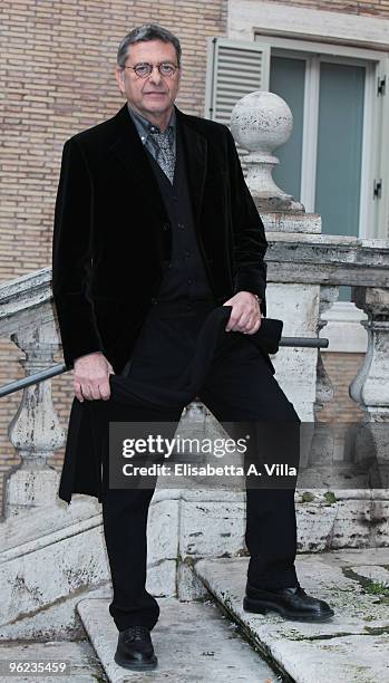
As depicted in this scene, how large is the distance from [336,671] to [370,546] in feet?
4.21

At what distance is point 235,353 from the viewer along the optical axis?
2910mm

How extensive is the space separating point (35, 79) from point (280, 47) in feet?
7.76

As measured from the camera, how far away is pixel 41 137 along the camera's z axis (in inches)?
343

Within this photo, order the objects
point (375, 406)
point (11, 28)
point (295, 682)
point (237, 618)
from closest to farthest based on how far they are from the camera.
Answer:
point (295, 682), point (237, 618), point (375, 406), point (11, 28)

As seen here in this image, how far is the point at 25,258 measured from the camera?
8.67 metres

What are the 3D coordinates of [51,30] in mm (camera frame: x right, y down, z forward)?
(-1283, -2792, 8695)

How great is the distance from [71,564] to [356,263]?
156 centimetres

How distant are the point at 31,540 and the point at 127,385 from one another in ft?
3.38

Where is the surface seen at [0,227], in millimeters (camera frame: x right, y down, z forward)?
(-1730, -1019, 8625)

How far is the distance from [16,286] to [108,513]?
1.11 meters

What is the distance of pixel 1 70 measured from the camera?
338 inches

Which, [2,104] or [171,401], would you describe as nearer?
[171,401]

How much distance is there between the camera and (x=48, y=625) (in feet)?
11.5

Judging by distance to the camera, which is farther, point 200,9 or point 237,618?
point 200,9

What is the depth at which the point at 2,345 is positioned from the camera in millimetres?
8523

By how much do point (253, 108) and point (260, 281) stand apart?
1172 mm

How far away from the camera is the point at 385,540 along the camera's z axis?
12.3ft

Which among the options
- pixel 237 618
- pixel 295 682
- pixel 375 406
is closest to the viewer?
pixel 295 682

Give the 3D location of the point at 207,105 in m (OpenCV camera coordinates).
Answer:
(0.12, -2.17, 8.91)

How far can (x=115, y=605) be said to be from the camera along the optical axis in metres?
2.81

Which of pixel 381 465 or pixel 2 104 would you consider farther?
pixel 2 104

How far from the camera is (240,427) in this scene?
2.93m
